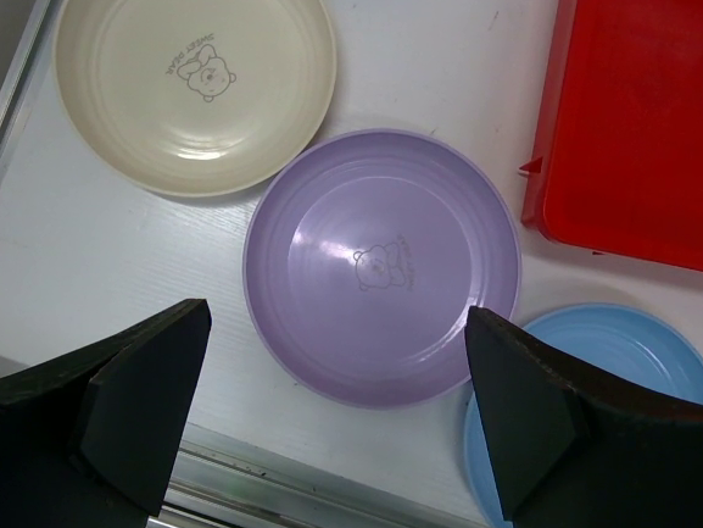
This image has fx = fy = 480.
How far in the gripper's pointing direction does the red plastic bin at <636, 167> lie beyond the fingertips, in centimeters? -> About 21.4 cm.
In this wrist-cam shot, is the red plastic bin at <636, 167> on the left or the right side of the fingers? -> Right.
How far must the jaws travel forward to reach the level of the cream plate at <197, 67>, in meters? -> About 0.258 m.
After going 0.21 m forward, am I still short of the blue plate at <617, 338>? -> No.
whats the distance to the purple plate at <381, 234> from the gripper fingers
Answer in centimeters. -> About 21.7 cm.
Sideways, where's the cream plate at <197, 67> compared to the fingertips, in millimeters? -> Left: 114 mm.
